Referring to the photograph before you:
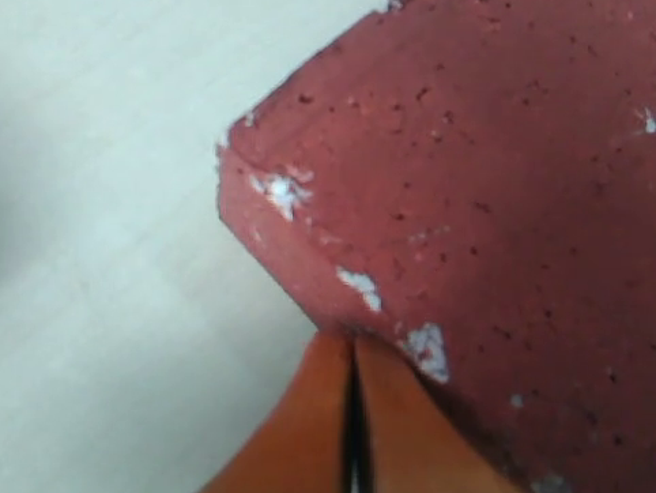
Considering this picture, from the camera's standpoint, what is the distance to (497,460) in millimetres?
104

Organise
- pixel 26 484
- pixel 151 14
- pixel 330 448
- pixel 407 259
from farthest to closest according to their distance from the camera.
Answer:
pixel 151 14
pixel 26 484
pixel 407 259
pixel 330 448

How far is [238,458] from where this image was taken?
7.9cm

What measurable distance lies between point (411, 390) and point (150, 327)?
70 millimetres

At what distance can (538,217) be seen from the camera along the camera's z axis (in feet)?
0.353

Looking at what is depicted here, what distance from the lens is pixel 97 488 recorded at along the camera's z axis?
0.135 metres

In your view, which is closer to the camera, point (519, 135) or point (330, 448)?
point (330, 448)

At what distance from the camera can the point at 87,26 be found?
0.158 metres

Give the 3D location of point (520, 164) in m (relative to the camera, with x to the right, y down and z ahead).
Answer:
(0.032, -0.014, 0.109)

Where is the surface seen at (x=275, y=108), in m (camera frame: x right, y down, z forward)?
(-0.008, -0.022, 0.107)

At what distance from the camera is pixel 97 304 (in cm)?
14.3

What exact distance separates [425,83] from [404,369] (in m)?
0.047

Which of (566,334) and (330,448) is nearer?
(330,448)

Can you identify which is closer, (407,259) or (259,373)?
(407,259)

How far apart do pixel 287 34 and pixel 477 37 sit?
65 millimetres

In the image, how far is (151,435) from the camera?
139mm

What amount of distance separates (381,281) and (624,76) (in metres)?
0.058

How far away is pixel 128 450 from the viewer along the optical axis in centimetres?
13.8

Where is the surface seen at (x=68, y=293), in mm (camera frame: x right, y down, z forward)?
(-54, 10, 143)

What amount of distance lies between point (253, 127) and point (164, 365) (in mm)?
60

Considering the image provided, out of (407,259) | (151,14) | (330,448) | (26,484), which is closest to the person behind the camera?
(330,448)

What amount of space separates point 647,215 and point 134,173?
105 millimetres

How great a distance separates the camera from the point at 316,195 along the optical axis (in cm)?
10.5
